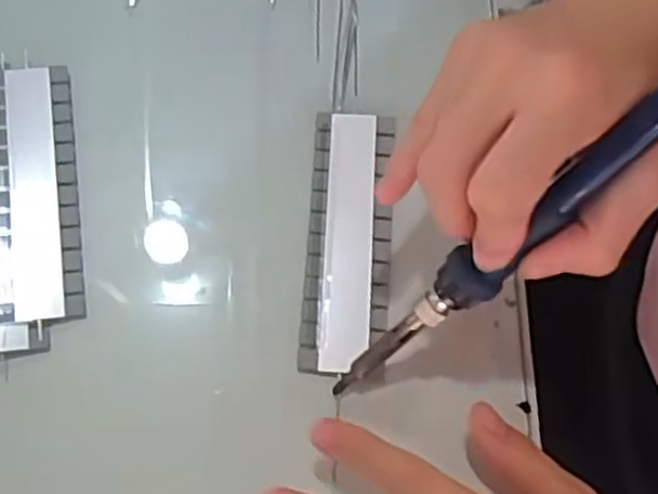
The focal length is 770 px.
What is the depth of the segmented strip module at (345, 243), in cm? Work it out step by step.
Opposite edges: (361, 114), (338, 377)
Actual size ≈ 12.3 cm
Size in pixels = √((361 − 338)² + (377 − 114)²) = 264 px
Depth = focal length × actual size / size in pixels = 770 × 12.3 / 264 = 35.9 cm
